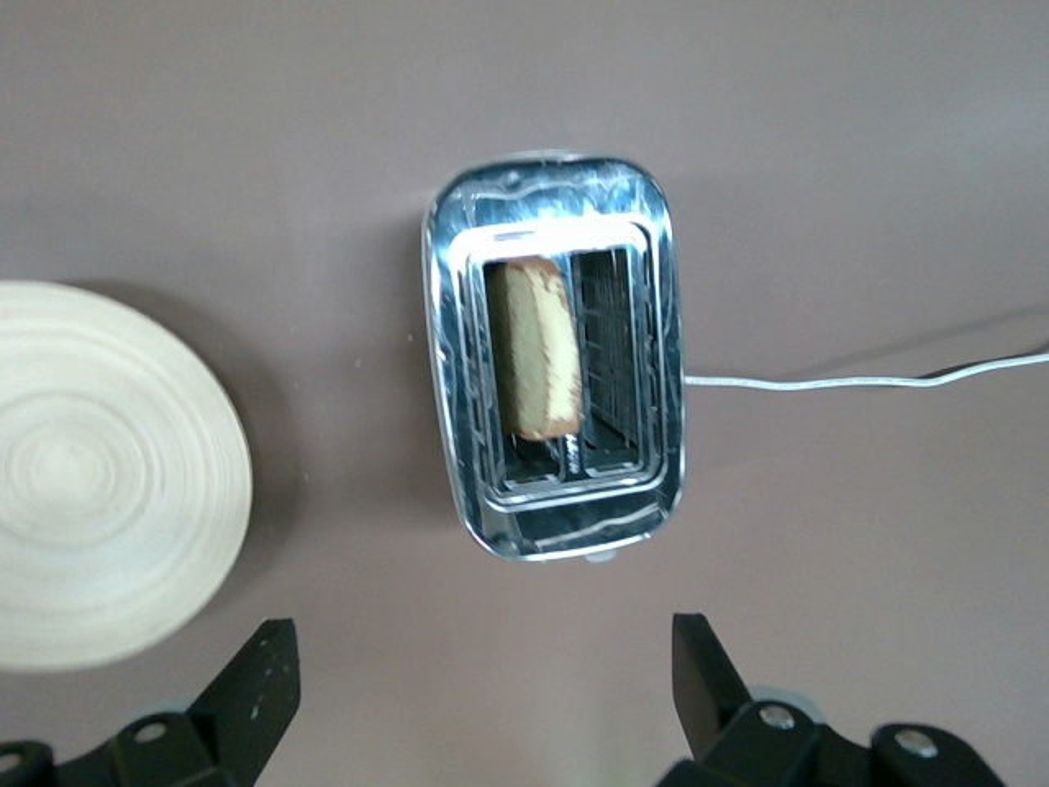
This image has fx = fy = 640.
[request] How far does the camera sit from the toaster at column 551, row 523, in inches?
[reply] 15.8 in
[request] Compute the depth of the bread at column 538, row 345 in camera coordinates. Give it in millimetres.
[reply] 342 mm
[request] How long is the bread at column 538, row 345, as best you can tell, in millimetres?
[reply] 102 mm
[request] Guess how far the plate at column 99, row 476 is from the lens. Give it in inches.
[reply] 20.3 in
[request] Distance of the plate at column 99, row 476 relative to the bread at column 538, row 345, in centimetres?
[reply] 40.8 cm
